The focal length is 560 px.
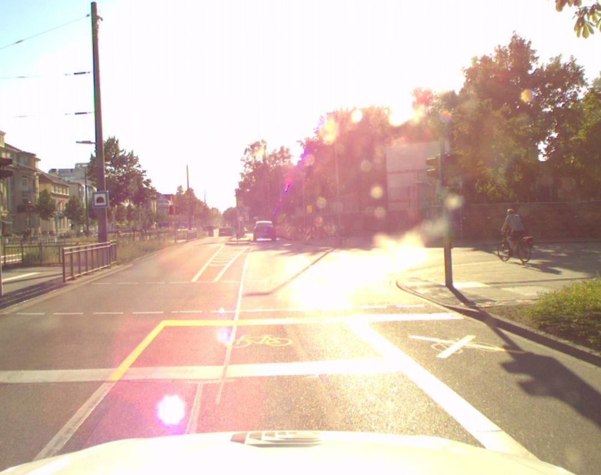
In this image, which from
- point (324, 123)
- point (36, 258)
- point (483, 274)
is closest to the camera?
point (483, 274)

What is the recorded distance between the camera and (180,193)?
5905 centimetres

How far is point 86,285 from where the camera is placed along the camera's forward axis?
14309 mm

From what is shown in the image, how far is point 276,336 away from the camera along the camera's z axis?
7.68 m

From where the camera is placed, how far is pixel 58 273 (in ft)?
58.8

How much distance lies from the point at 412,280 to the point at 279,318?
20.9 feet

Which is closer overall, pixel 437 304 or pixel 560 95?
pixel 437 304

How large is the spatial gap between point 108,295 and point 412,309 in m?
6.73

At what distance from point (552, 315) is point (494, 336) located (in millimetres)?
792

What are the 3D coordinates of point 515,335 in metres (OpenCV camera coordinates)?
(2.84, 1.27, 7.60)

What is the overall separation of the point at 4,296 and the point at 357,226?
131 feet

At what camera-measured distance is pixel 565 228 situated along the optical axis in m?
34.2

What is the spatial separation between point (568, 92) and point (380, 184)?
22.7m

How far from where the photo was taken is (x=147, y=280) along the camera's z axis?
1545 cm

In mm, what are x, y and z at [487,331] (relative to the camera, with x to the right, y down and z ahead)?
(2537, 1266, 7808)

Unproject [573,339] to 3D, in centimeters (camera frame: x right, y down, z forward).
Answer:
(324, 120, 688)

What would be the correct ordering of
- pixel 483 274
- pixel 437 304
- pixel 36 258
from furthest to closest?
pixel 36 258 → pixel 483 274 → pixel 437 304

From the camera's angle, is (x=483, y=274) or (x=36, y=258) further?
(x=36, y=258)

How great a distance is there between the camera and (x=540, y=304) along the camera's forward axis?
7.85 meters

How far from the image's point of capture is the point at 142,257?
2453 centimetres

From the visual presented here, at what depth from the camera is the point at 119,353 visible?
21.8 feet

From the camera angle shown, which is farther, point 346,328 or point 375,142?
point 375,142

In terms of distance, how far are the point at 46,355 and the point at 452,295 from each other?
26.0 feet
